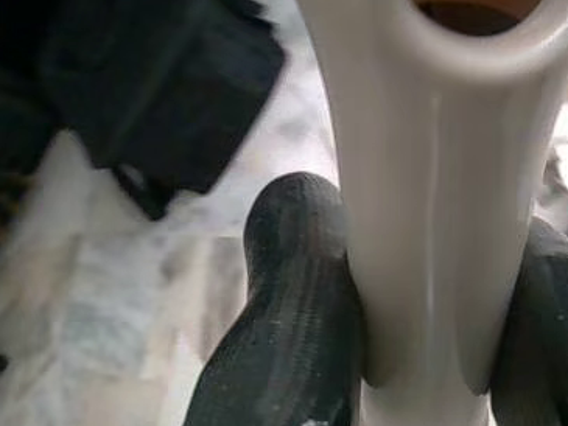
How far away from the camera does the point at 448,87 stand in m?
0.055

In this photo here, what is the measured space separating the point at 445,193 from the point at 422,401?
40 millimetres

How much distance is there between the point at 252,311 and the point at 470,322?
0.084 feet

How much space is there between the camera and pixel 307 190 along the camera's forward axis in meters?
0.092

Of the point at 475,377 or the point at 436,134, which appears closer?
the point at 436,134

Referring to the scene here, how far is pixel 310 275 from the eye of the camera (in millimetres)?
73

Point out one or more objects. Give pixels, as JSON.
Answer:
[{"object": "cream broom handle", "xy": [453, 58]}]

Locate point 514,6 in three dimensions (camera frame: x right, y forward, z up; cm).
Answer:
(2.4, 6.2, 2.1)

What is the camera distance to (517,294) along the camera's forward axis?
0.247 feet

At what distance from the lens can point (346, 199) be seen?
2.76 inches

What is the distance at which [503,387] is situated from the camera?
0.264ft

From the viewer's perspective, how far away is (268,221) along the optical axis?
0.285 ft

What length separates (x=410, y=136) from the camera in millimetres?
58

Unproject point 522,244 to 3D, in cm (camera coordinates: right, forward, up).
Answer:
(2.7, 7.0, -0.4)

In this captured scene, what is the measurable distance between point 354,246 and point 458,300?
0.013 m

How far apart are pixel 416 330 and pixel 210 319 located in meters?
1.106

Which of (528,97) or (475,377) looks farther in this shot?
(475,377)
